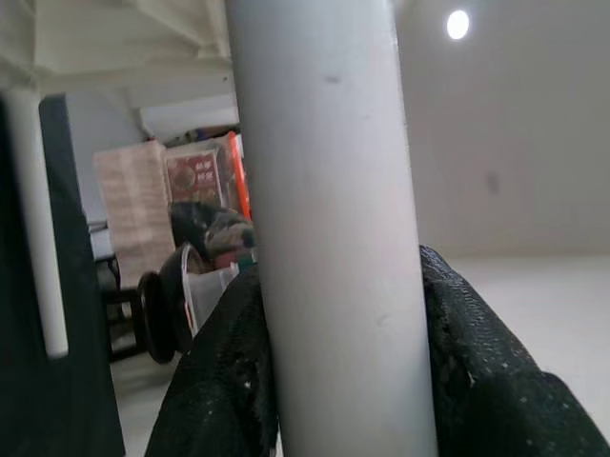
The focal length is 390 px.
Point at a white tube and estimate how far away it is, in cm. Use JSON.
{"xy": [316, 61], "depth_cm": 5.9}
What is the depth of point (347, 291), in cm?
6.2
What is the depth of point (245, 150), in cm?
6.6
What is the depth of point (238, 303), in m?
0.070
